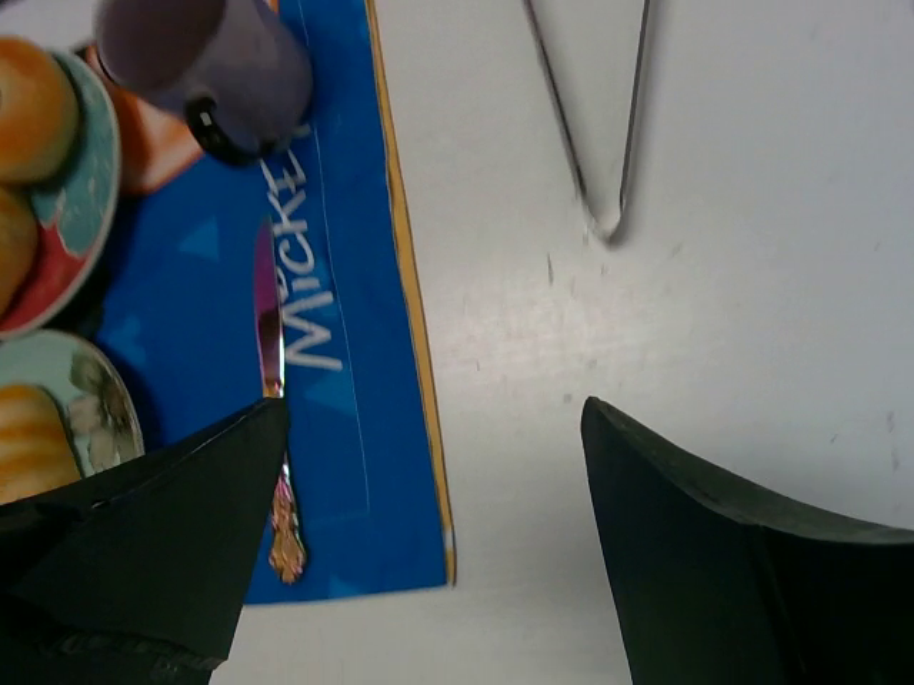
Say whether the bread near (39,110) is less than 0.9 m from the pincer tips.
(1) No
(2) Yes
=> 2
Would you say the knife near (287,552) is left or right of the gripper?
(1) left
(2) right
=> 1
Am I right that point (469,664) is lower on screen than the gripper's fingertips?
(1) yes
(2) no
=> 1
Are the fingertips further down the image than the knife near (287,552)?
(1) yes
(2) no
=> 2
